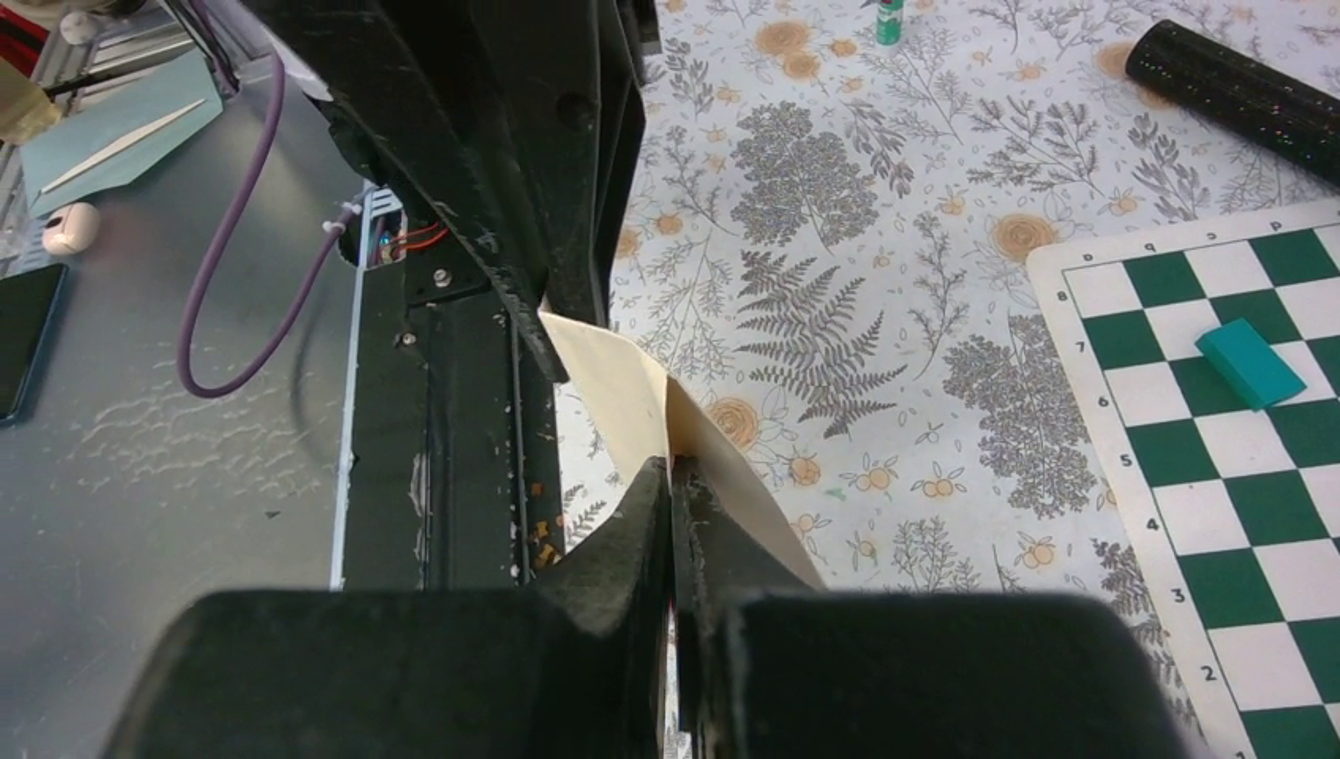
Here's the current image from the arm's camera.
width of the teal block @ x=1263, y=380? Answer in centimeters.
3 cm.
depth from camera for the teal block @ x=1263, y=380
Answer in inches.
15 in.
